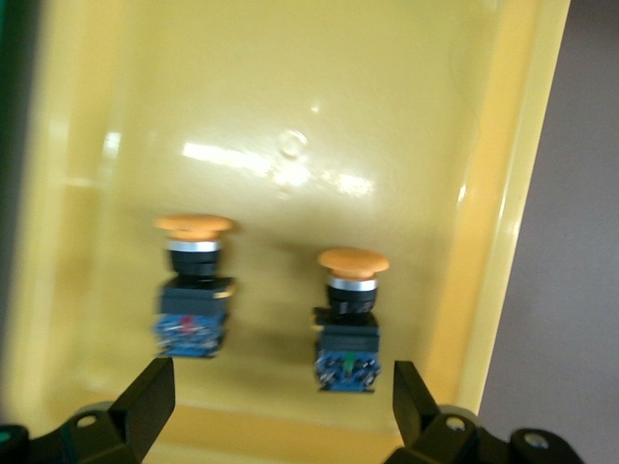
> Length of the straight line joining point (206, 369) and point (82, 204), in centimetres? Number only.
12
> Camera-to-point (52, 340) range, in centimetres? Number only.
22
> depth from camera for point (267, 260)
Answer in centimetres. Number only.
23
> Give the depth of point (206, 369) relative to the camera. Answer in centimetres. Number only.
23
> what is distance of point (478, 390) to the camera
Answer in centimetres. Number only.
22
